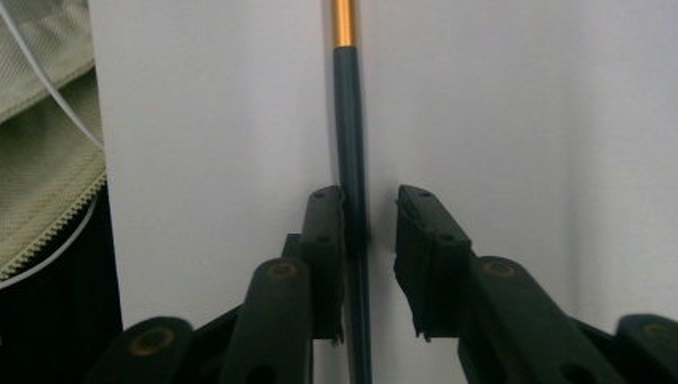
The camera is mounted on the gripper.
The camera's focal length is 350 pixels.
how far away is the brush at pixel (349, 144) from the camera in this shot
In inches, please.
The z-distance from the camera to the brush at pixel (349, 144) is 4.1 in.

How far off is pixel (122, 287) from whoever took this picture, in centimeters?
In camera coordinates, pixel (122, 287) has a depth of 11.2 cm.

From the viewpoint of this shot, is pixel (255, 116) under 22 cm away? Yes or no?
Yes

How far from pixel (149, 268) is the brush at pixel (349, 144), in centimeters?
The distance separating the brush at pixel (349, 144) and pixel (149, 268) is roughly 7.4 cm.

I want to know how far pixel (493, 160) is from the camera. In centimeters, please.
Pixel (493, 160) sits 10.6 cm from the camera.

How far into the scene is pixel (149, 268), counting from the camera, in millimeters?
Looking through the camera, pixel (149, 268) is about 110 mm away.

